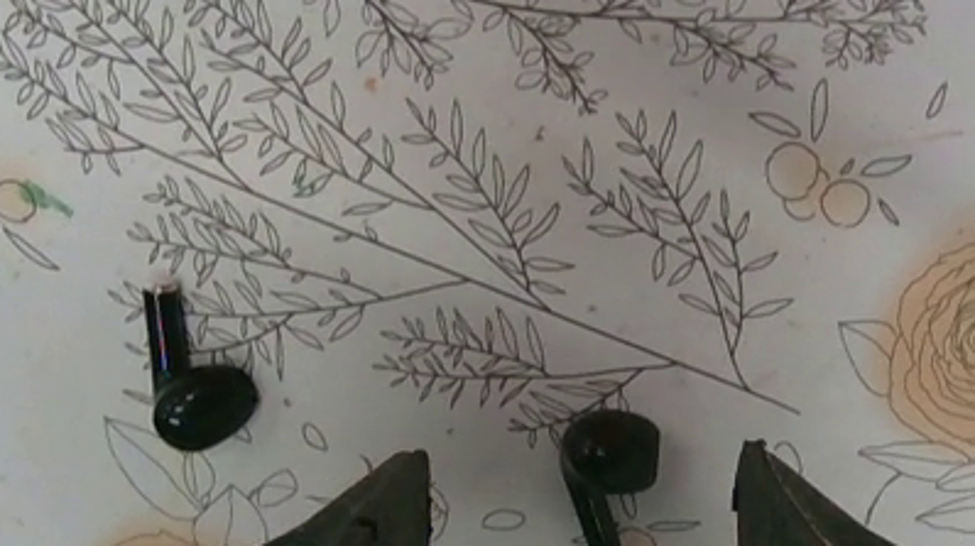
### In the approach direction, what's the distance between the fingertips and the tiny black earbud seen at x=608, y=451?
13 millimeters

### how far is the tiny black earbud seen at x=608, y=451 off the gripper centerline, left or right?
right: 4 millimeters

